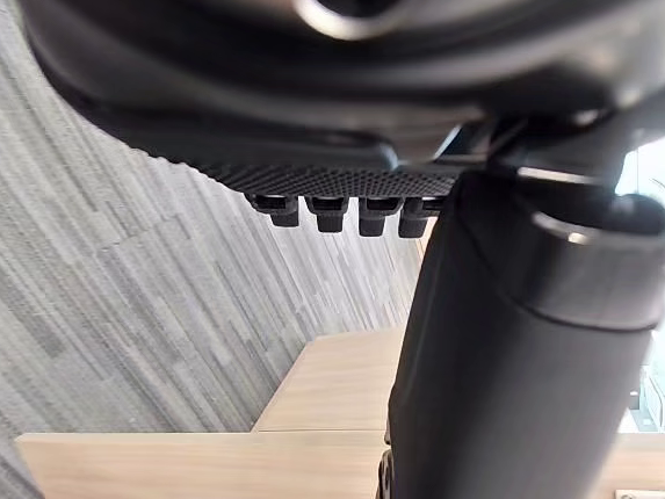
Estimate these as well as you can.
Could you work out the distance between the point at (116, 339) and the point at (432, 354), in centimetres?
That's roughly 84.4 centimetres.
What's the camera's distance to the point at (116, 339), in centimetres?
74.1 centimetres, roughly.
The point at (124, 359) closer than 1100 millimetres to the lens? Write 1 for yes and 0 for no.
1
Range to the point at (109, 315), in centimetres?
Estimated at 74.1 centimetres.
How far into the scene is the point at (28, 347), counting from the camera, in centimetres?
61.6 centimetres or so.
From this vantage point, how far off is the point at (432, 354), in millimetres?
58 millimetres or so.
